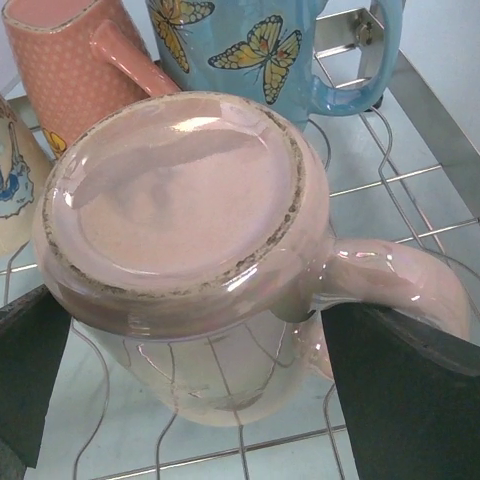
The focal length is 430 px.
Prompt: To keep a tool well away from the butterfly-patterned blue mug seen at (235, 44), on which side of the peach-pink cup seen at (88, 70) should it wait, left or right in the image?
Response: left

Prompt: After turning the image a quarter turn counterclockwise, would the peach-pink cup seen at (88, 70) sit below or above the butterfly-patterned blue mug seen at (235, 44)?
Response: below

